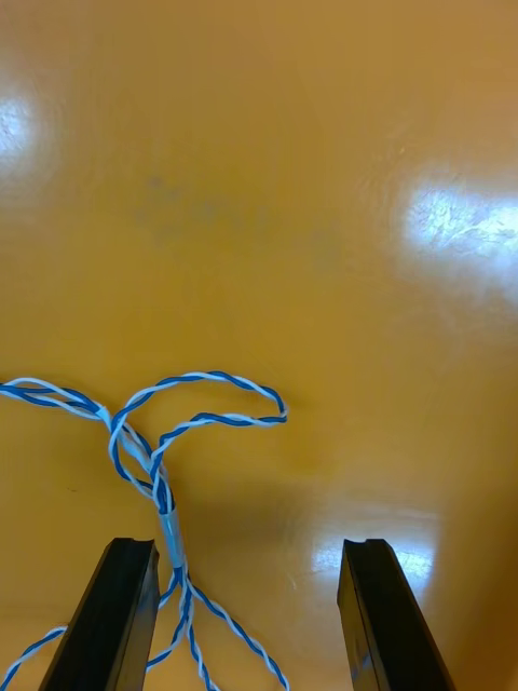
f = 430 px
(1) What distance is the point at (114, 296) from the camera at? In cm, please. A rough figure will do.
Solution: 10 cm
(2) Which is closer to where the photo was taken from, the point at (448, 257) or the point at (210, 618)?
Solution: the point at (448, 257)
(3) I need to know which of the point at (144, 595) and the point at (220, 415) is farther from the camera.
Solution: the point at (220, 415)
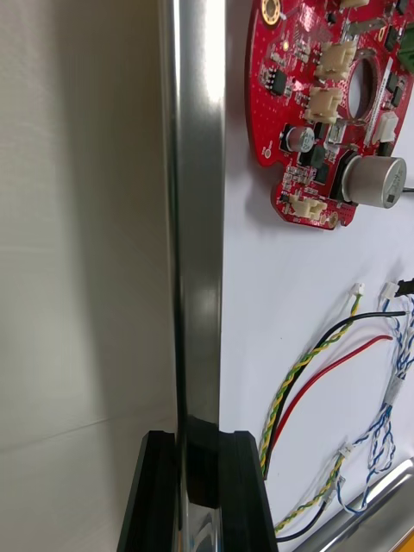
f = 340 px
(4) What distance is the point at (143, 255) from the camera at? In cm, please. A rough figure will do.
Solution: 12 cm
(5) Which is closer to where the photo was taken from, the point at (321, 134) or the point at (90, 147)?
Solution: the point at (90, 147)
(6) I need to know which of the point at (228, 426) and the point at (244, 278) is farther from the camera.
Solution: the point at (228, 426)
